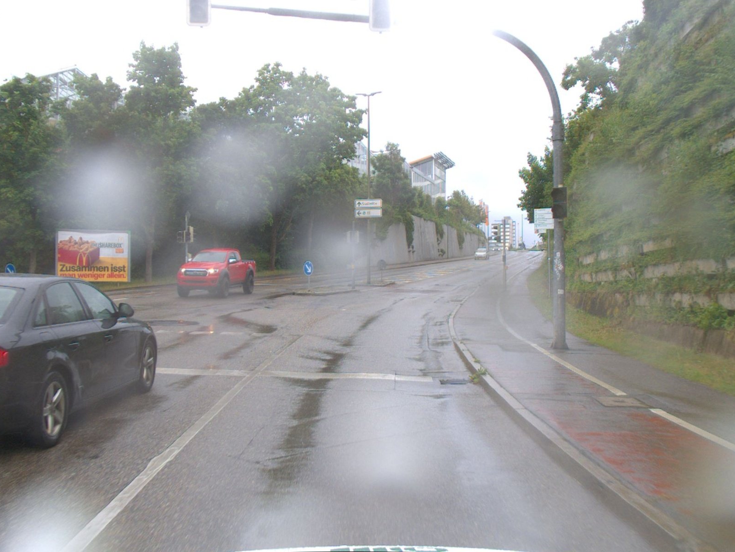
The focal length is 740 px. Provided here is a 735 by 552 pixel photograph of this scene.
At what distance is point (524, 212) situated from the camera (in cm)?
6756

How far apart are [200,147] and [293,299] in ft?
60.8

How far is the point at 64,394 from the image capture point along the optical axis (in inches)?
250

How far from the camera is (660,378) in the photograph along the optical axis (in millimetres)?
10158

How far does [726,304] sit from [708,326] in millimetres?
448

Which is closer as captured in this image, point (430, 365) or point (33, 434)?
point (33, 434)

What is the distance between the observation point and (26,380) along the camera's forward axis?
5.33m

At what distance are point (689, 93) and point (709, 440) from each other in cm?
1213

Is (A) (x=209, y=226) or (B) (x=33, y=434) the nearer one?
(B) (x=33, y=434)

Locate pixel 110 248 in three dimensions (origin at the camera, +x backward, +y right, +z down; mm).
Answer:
(-39852, -13920, -1424)

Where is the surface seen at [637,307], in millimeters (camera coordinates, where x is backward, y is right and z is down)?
(-16753, 6045, 682)

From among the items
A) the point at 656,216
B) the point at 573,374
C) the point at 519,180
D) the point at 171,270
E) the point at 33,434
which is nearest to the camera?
the point at 33,434

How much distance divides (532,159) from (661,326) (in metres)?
54.0

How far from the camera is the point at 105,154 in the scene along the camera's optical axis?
39105 mm

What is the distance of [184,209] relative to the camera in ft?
146

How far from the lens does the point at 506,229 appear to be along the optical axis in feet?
121

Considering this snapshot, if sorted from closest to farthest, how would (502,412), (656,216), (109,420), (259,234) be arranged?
(109,420), (502,412), (656,216), (259,234)

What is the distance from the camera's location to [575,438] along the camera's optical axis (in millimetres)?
6453

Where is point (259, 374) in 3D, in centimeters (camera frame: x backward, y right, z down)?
(-1088, -159, 137)

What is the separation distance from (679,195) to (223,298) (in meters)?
20.1

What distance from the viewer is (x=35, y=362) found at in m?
5.56

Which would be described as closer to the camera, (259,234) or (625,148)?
(625,148)

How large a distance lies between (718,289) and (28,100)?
1376 inches
